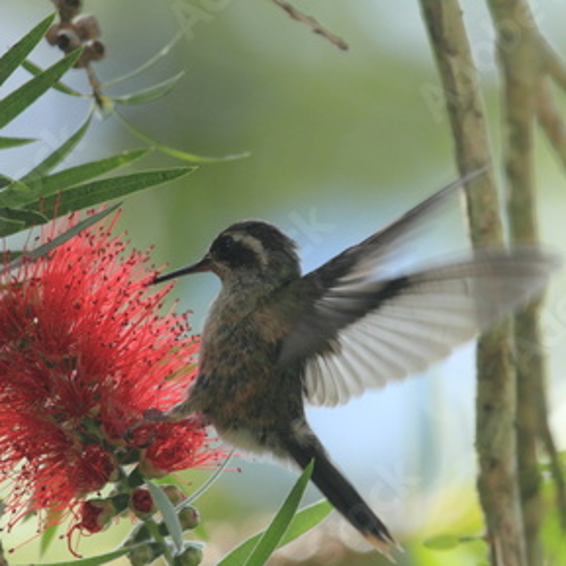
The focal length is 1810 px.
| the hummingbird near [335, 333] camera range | 45.9 centimetres |
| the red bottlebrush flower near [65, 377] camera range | 40.6 centimetres |
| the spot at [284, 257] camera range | 48.7 centimetres |
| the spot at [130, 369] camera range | 42.3 centimetres |
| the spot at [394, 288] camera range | 42.6 centimetres |
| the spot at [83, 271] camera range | 41.3 centimetres |
